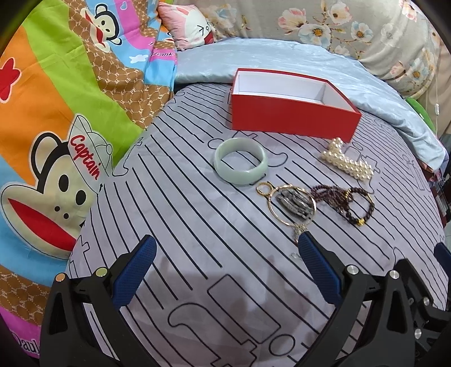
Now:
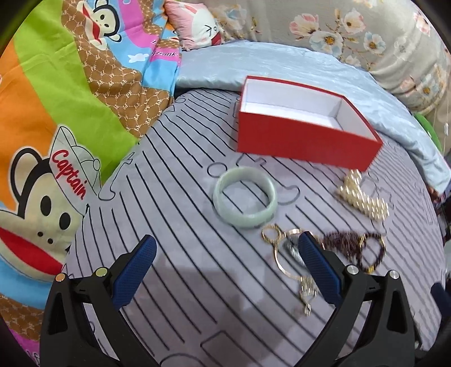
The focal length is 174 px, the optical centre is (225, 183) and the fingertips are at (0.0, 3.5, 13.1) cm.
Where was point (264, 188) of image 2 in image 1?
[256, 155]
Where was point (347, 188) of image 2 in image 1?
[330, 152]
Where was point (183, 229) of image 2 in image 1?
[191, 190]
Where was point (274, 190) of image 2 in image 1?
[264, 153]
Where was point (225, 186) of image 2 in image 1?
[223, 155]
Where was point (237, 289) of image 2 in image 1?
[241, 237]
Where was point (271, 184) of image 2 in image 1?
[261, 151]
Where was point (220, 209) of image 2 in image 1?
[220, 172]
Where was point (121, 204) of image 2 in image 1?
[135, 176]
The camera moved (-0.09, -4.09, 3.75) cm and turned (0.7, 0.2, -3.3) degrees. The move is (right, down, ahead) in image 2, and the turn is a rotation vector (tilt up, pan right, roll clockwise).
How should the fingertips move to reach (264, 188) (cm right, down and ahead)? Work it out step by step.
Same point in image 1: (256, 155)
Lens distortion: small
With the camera's turn undone = (256, 155) rotated by (-0.7, -0.2, 3.3) degrees = (257, 159)
Parallax in y = 159 - 188 = -29 px
Pixels from centre = 159 - 183 = -24 px
Depth = (focal length * move down - pixels from centre * move ahead) / parallax = (174 * (-4.09) - (-24) * 3.75) / (-29) = (-711.66 - (-90)) / (-29) = -621.66 / (-29) = 21.4 cm
Right of the camera = (x - centre x) * depth / focal length = (264 - 225) * 21.4 / 174 = 4.8 cm
Down from the camera = (y - centre y) * depth / focal length = (188 - 183) * 21.4 / 174 = 0.6 cm
From the fingertips = (right, down, depth) - fingertips = (4.8, 0.6, 21.4) - (0.0, 3.5, 13.1) = (4.8, -2.9, 8.3) cm
Between the fingers? no
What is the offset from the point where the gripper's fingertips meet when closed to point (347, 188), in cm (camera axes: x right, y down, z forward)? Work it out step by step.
Same point in image 1: (330, 152)
Lens distortion: too large to triangulate
Estimated depth: about 18.9 cm
Right of the camera: about 16.2 cm
Down from the camera: about 0.6 cm
From the fingertips = (right, down, depth) - fingertips = (16.2, 0.6, 18.9) - (0.0, 3.5, 13.1) = (16.2, -2.9, 5.8) cm
Between the fingers? no
